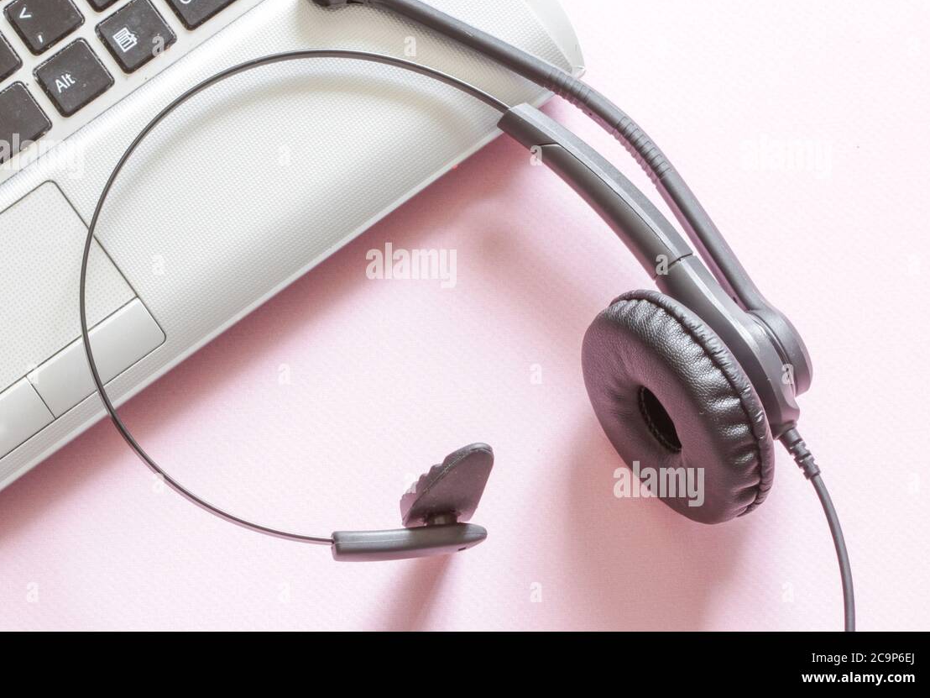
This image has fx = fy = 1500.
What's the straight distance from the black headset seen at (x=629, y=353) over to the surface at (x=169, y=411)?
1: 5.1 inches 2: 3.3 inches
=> 1
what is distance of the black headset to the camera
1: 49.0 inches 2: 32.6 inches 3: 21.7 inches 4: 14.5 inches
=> 4
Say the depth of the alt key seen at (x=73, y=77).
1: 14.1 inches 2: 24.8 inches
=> 1
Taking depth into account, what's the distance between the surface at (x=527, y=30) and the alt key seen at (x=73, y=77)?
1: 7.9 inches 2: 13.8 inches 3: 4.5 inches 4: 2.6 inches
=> 3
